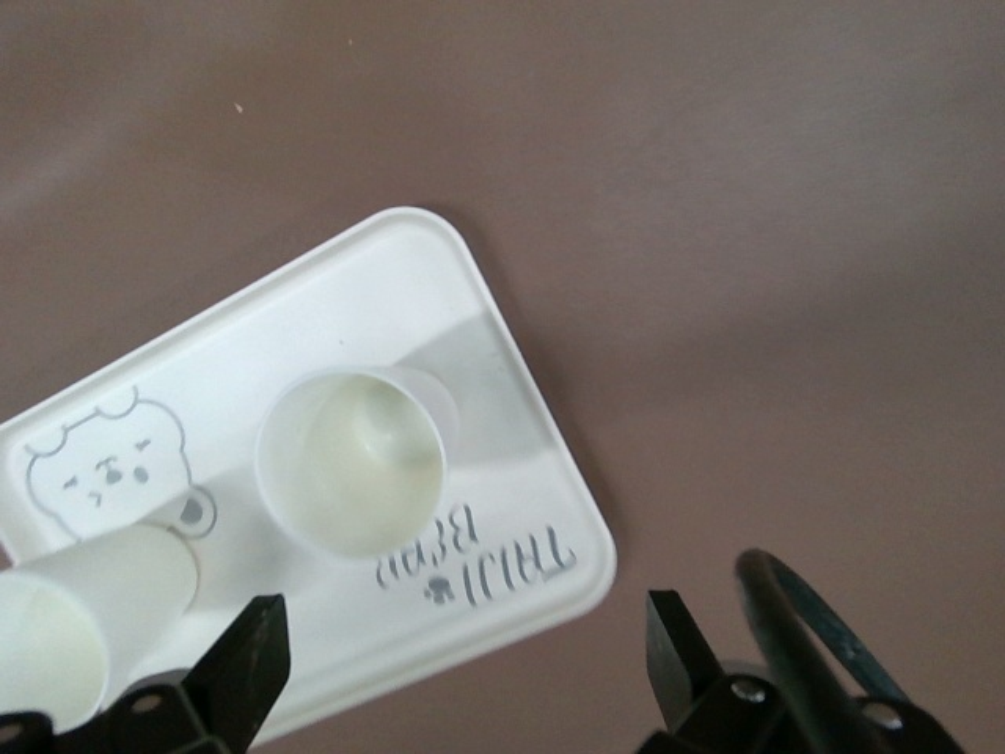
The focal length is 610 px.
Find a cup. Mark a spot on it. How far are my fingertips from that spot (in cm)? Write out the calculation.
Where the fingertips would meet: pixel (466, 600), depth ≈ 16.4 cm
Cup: pixel (354, 446), depth ≈ 30.1 cm
Forward = object depth - fingertip depth = 30.1 - 16.4 = 13.7 cm
Right of the fingertips ≈ -6.5 cm
Down from the fingertips ≈ -2.6 cm
Total distance = √(forward² + right² + down²) = √(13.7² + (-6.5)² + (-2.6)²) = 15.4 cm
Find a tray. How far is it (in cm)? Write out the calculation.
Position in the image: (148, 439)
Opposite edges: (196, 317), (383, 692)
Size in the image = √((383 - 196)² + (692 - 317)²) = 419 px
Real size ≈ 22.7 cm
Depth = focal length × real size / size in the image = 610 × 22.7 / 419 = 33.0 cm
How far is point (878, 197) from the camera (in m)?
0.277
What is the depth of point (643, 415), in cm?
30.3
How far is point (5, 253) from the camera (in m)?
0.325
